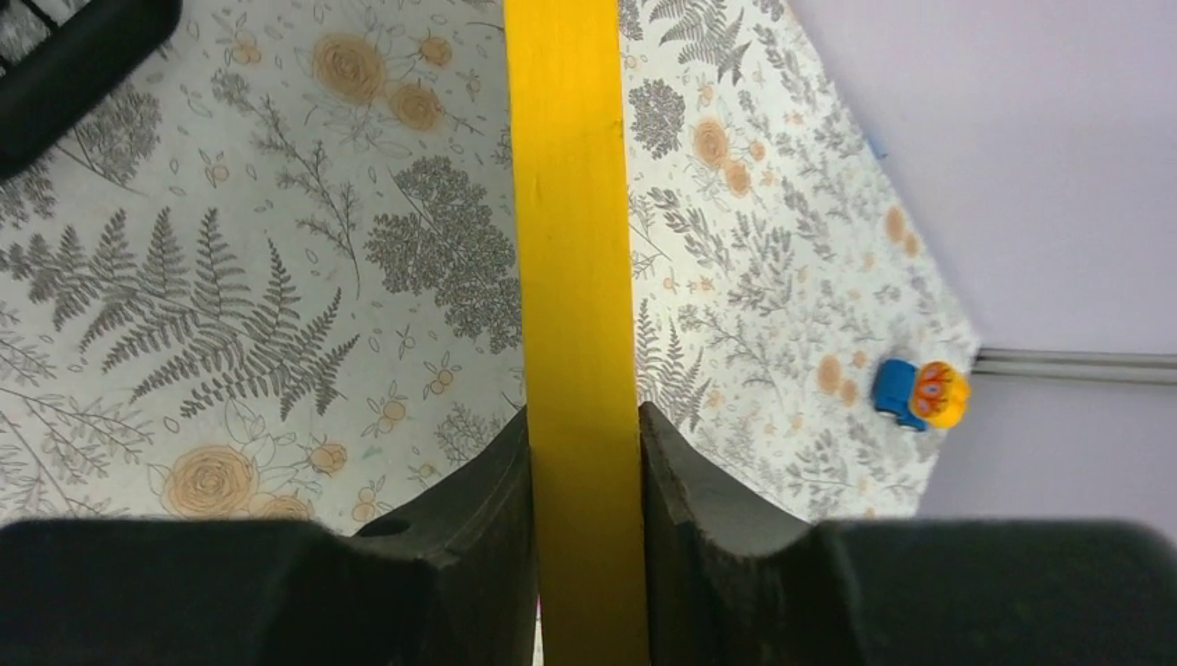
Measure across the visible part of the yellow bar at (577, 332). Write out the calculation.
Real span ≈ 1.9 cm
Edges: (523, 335), (632, 330)
Span in pixels = √((632 - 523)² + (335 - 330)²) = 109 px
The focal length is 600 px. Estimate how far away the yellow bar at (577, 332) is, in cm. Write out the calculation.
Depth = focal length × real span / span in pixels = 600 × 1.9 / 109 = 10.5 cm
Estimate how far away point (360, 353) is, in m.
0.34
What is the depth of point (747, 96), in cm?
52.5
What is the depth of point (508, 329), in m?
0.40
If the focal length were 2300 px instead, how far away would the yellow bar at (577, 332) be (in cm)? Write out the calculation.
Depth = focal length × real span / span in pixels = 2300 × 1.9 / 109 = 40.1 cm
